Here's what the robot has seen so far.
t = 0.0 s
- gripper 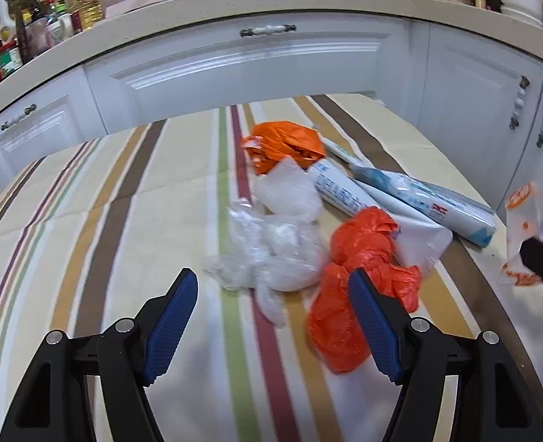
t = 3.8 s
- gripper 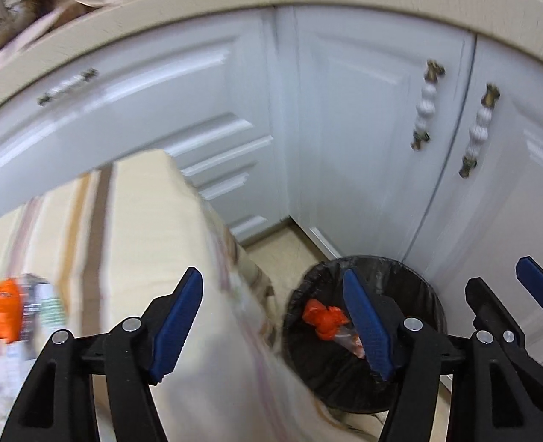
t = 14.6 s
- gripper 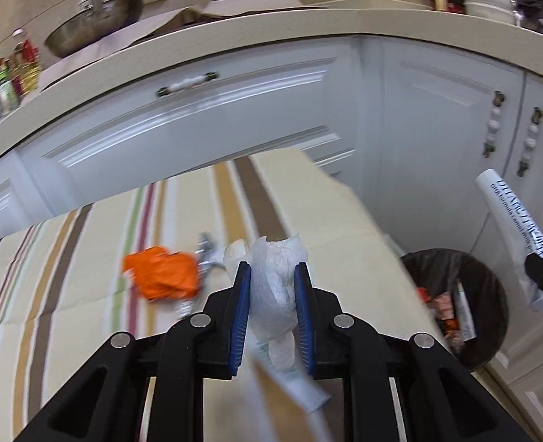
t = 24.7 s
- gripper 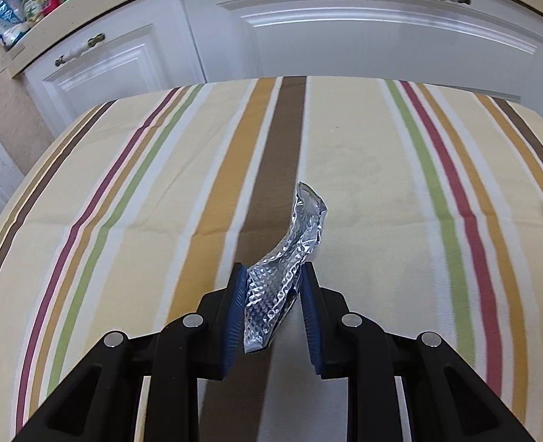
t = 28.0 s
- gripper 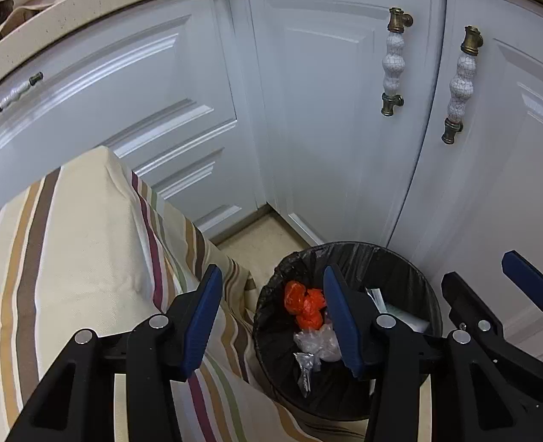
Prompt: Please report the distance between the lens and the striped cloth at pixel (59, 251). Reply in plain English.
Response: Its depth is about 164 mm.

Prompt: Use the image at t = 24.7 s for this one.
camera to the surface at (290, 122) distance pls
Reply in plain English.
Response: I'd say 229 mm.

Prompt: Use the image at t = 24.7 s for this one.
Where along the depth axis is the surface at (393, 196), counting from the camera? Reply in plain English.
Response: The camera is 162 mm from the surface at (393, 196).

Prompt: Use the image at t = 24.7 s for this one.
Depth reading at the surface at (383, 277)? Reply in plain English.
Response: About 132 mm.

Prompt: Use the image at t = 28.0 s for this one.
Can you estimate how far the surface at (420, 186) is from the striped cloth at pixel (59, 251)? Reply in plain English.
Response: Roughly 392 mm.

